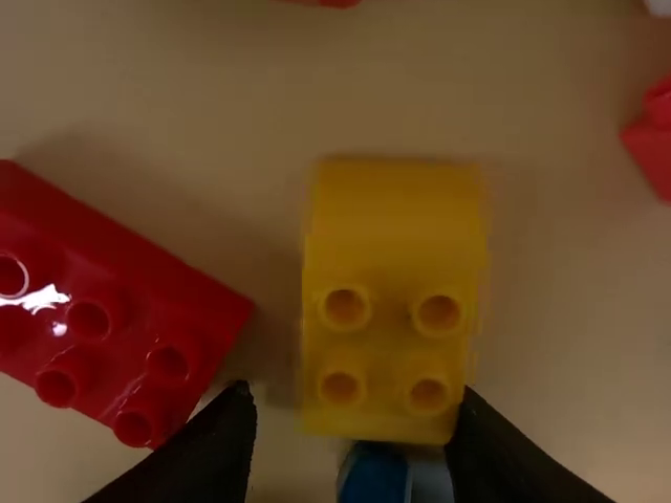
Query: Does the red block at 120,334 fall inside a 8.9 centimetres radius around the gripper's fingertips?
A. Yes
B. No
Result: A
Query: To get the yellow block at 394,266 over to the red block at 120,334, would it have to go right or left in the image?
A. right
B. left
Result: B
